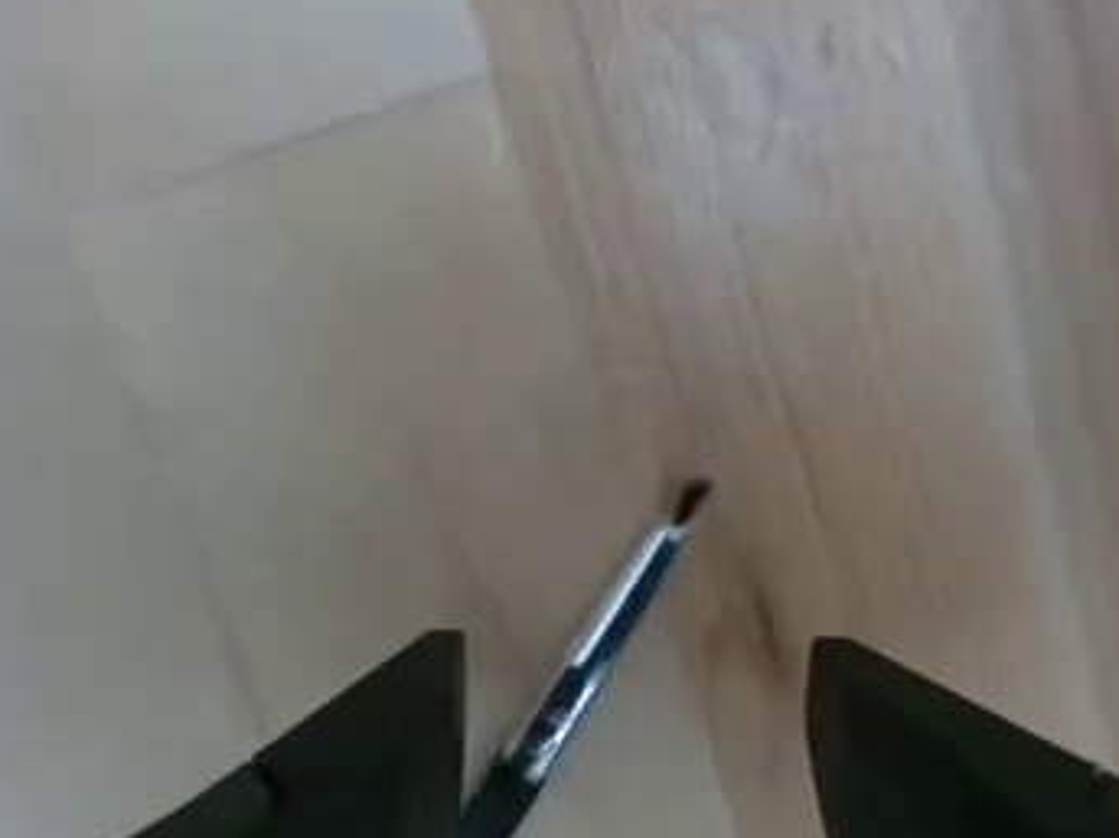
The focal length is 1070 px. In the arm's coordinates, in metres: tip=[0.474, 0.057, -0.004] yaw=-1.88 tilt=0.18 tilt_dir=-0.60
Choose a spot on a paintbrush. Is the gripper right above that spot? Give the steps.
Paintbrush: at (588, 663)
Going straight down, the gripper lands at: (636, 660)
Offset right in the image ~ -0.005 m
Offset up in the image ~ -0.001 m
Image right, in the arm's axes = (cos(yaw), sin(yaw)) = (cos(-1.88), sin(-1.88)) = (-0.304, -0.953)
Image up, in the arm's axes = (-sin(yaw), cos(yaw)) = (0.953, -0.304)
Move = offset right * image right + offset up * image up = -0.005 * (-0.304, -0.953) + (-0.001) * (0.953, -0.304) = (0.001, 0.005) m
Target = tip + move = (0.474, 0.057) + (0.001, 0.005) = (0.475, 0.062) m
Length of the move = sqrt(0.001**2 + 0.005**2) = 0.005 m
Lined up (within 0.02 m)? 0.005 < 0.02, so yes
